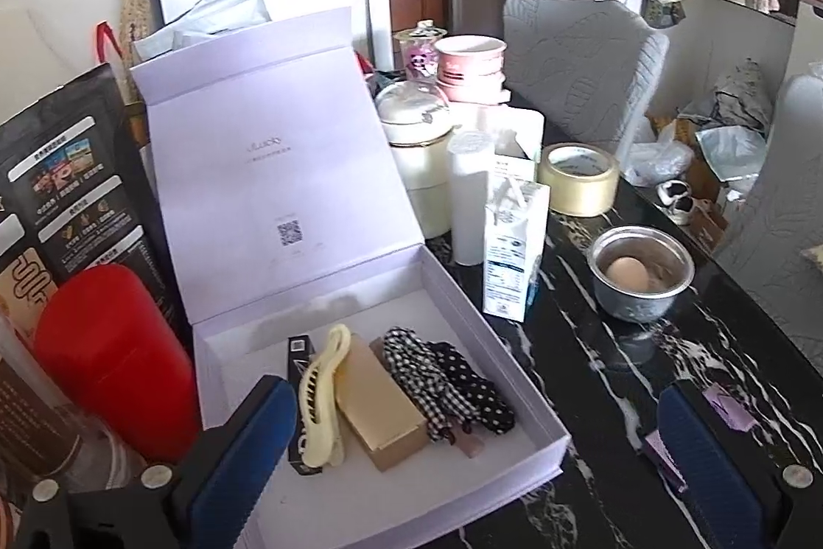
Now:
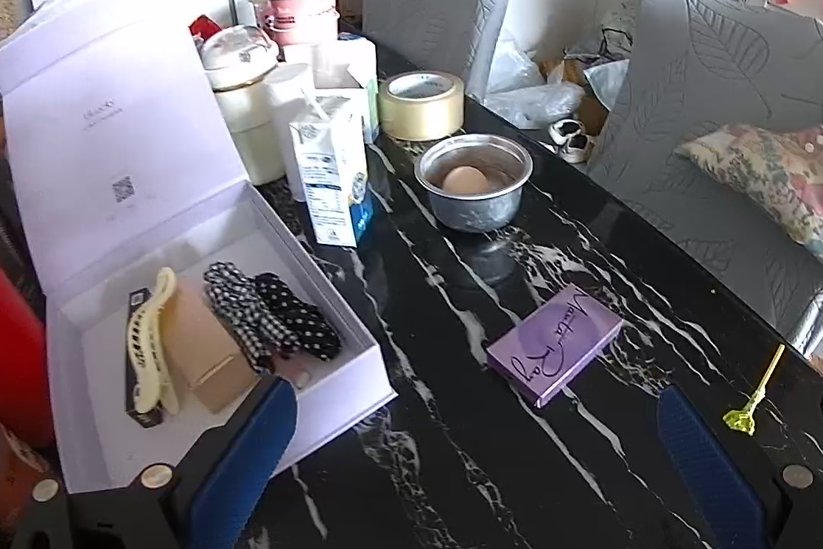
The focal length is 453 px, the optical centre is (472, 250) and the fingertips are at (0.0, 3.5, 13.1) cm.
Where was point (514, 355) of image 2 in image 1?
[667, 445]
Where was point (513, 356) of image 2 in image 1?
[664, 445]
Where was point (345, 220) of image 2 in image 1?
[519, 299]
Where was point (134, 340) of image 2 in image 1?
[309, 396]
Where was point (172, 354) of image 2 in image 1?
[347, 413]
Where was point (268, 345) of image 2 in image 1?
[451, 417]
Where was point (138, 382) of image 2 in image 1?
[306, 434]
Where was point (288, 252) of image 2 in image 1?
[466, 325]
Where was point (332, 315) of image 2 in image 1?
[512, 394]
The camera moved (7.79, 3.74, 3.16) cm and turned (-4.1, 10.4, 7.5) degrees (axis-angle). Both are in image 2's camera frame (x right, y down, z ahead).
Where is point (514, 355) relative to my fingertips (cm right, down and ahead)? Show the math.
Same point in image 1: (667, 445)
Lens distortion: too large to triangulate
Estimated depth ≈ 29.1 cm
Right of the camera ≈ 2.8 cm
Down from the camera ≈ 6.9 cm
Offset = (right, down, depth) − fingertips = (2.8, 6.9, 29.1) − (0.0, 3.5, 13.1) = (2.8, 3.4, 16.0) cm
Is that point where the fingertips would close? no
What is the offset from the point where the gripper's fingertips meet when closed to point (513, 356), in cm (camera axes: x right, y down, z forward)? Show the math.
Same point in image 1: (664, 445)
Lens distortion: too large to triangulate
Estimated depth ≈ 29.1 cm
Right of the camera = (x − centre x) × depth ÷ focal length = (513 − 472) × 29.1 ÷ 453 = 2.6 cm
Down from the camera = (y − centre y) × depth ÷ focal length = (356 − 250) × 29.1 ÷ 453 = 6.8 cm
Offset = (right, down, depth) − fingertips = (2.6, 6.8, 29.1) − (0.0, 3.5, 13.1) = (2.6, 3.3, 16.0) cm
Is that point where the fingertips would close? no
